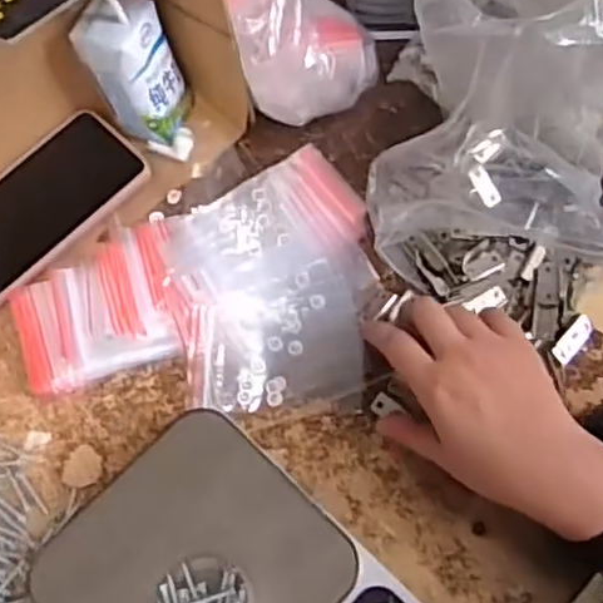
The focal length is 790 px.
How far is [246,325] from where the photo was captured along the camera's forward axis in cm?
51.7

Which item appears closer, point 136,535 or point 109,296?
point 136,535

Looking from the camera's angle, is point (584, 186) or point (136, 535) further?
point (584, 186)

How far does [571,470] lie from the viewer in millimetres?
402

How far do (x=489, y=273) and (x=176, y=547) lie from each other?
26.2 cm

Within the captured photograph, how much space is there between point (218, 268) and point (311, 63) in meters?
0.149

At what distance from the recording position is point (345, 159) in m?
0.583

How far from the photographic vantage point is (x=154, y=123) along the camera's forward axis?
0.569 metres

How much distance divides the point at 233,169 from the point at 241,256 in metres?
0.083

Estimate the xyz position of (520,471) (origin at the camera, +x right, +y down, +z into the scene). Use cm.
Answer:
(11.7, 9.0, 41.1)

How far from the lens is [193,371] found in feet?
1.673

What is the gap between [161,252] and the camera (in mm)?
541

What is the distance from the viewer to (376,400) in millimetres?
498

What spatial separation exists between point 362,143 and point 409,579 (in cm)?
31.3

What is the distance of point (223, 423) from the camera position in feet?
1.517

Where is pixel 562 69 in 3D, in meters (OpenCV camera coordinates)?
(0.157, -0.139, 0.458)

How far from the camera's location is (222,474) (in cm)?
44.6

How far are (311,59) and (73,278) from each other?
214mm

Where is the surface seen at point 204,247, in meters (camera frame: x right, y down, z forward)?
(-0.064, -0.037, 0.539)

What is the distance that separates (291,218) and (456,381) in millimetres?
181
